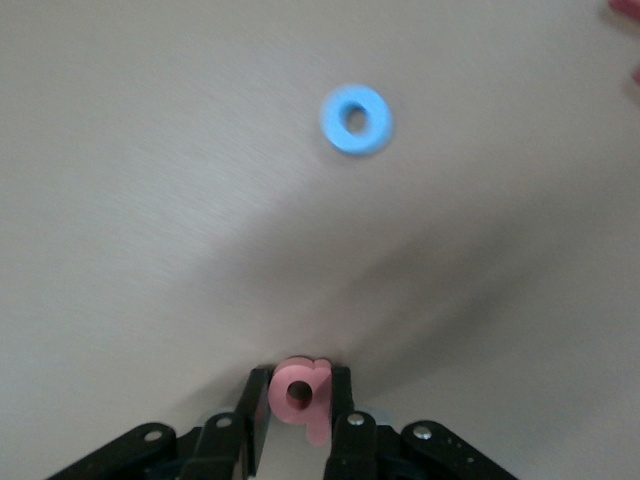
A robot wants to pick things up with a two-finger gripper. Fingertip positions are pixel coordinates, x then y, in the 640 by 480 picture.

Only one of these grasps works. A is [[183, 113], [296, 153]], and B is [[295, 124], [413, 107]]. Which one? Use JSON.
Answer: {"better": "B", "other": "misses"}

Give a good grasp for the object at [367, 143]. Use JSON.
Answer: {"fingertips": [[300, 102], [411, 145]]}

